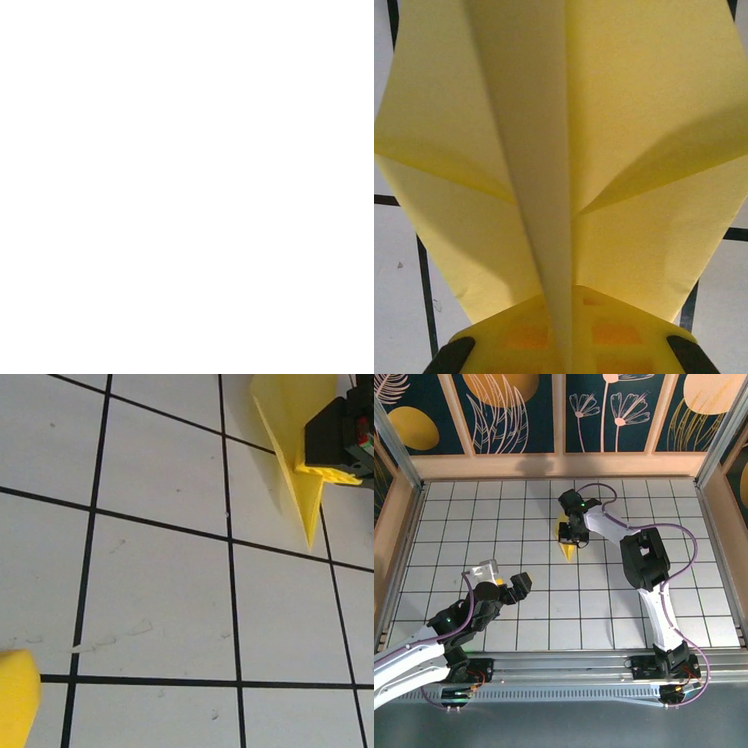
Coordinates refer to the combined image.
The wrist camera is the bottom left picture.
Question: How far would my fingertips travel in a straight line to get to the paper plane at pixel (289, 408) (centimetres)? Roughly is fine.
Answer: 34 centimeters

